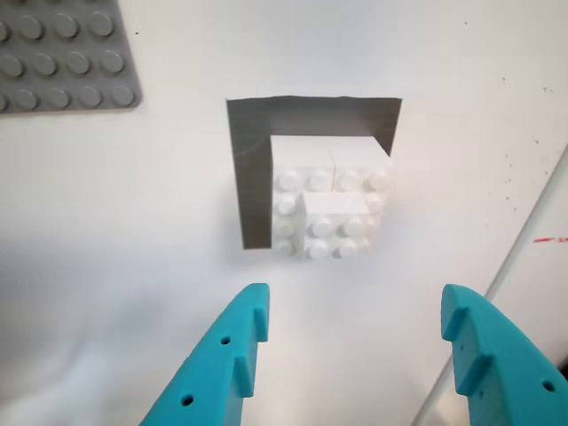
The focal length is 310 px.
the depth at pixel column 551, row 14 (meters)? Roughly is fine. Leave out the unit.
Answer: 0.08
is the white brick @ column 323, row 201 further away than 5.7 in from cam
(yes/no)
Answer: No.
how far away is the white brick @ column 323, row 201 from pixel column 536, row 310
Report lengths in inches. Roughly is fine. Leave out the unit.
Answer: 6
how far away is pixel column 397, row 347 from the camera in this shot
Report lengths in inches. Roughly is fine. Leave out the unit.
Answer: 6
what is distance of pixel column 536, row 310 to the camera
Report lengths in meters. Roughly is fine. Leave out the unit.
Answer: 0.15
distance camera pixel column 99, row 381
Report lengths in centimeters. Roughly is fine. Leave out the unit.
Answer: 16
